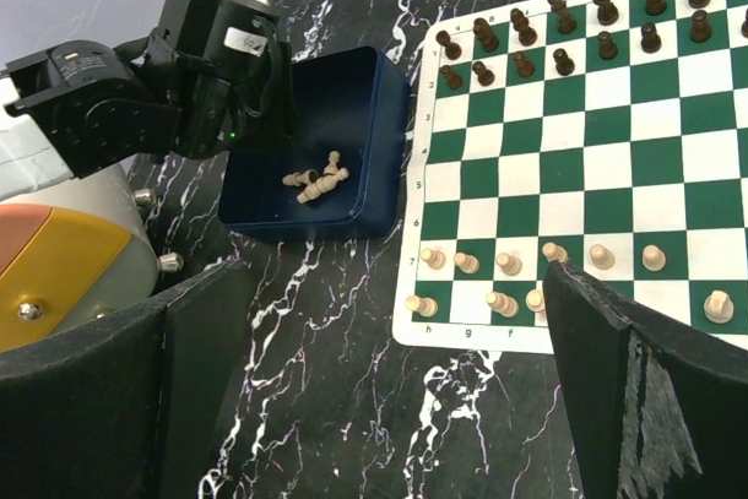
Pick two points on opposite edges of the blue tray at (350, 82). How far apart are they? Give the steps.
Actual size ~ 19.9 cm
Edge pixels: (304, 240), (324, 57)
Apparent size = sqrt((324 - 304)**2 + (240 - 57)**2) = 184 px
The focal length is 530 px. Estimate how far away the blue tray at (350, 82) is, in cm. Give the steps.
Distance from the camera = focal length * actual size / apparent size = 530 * 19.9 / 184 = 57.3 cm
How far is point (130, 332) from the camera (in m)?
0.091
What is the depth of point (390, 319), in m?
0.483
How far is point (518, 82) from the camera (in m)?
0.494
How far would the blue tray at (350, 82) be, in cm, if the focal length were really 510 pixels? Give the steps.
Distance from the camera = focal length * actual size / apparent size = 510 * 19.9 / 184 = 55.2 cm
